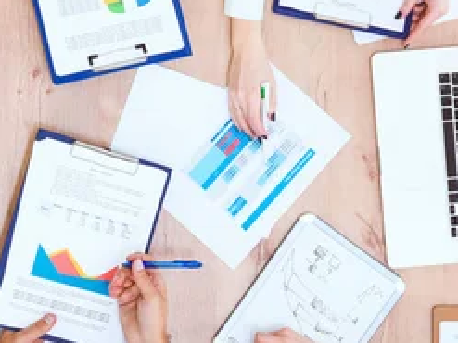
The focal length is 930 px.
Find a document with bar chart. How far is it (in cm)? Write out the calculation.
Pixel: (227, 156)
Edge pixels: (123, 115), (306, 188)
Size in the image = sqrt((306 - 123)^2 + (188 - 115)^2) = 197 px
Physical size ≈ 31.9 cm
Depth = focal length * physical size / size in the image = 930 * 31.9 / 197 = 150.6 cm
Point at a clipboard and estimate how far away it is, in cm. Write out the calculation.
Pixel: (91, 158)
Edge pixels: (10, 329), (112, 151)
Size in the image = sqrt((112 - 10)^2 + (329 - 151)^2) = 205 px
Physical size ≈ 32.7 cm
Depth = focal length * physical size / size in the image = 930 * 32.7 / 205 = 148.3 cm
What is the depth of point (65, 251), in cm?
148.6
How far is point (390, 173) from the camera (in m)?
1.52
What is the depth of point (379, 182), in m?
1.52
